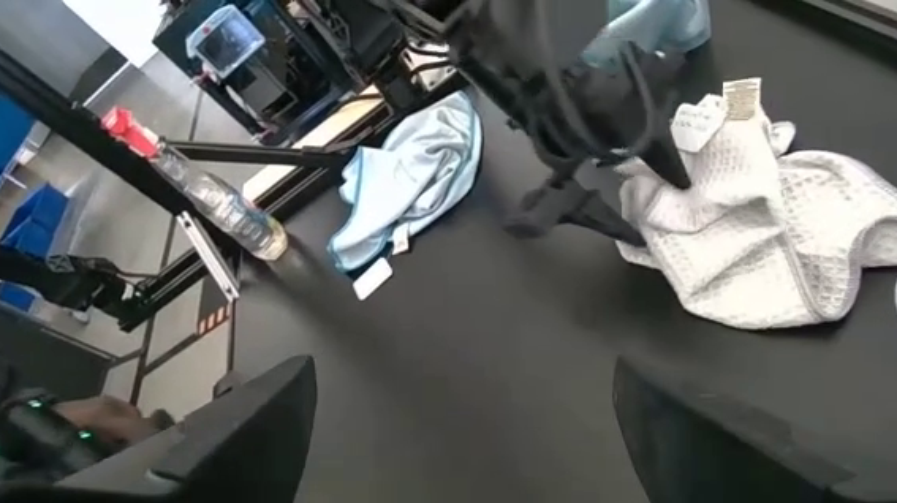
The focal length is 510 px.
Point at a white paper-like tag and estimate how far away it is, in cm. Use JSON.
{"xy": [375, 277], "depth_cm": 60.9}
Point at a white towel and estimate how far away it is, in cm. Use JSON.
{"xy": [764, 239], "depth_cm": 34.4}
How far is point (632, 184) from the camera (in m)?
0.41
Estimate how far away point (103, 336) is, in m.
3.14
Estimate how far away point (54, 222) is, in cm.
375.3
